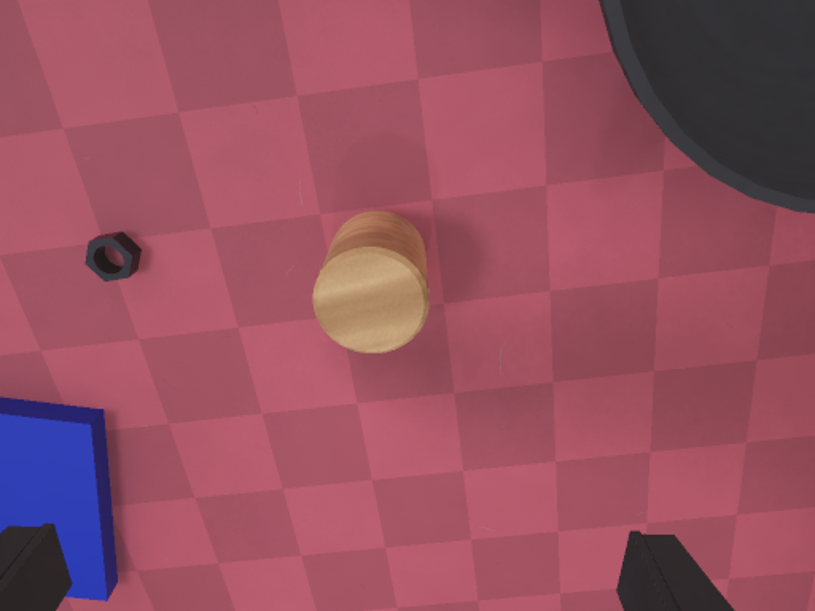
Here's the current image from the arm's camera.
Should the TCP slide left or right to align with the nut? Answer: left
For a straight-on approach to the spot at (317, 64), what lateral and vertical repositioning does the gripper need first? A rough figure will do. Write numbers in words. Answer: one inch left, three inches up
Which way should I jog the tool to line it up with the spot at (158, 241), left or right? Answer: left
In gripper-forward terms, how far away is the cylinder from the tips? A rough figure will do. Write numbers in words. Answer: two inches
